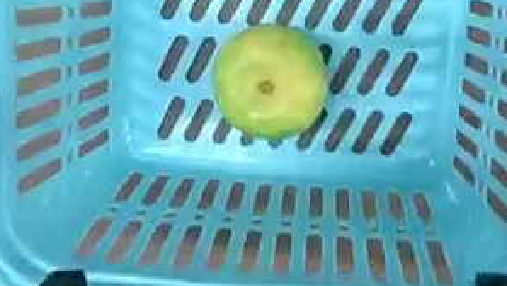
Input: Suppose you set the green apple seen at (269, 68) and the light blue basket seen at (450, 7) one over the other. Which one could fully conceal the other beneath it, the green apple seen at (269, 68) or the light blue basket seen at (450, 7)?
1) the light blue basket
2) the green apple
Output: 1
Input: If a label said the green apple seen at (269, 68) is longer than the light blue basket seen at (450, 7), would the label be inaccurate?
1) yes
2) no
Output: 1
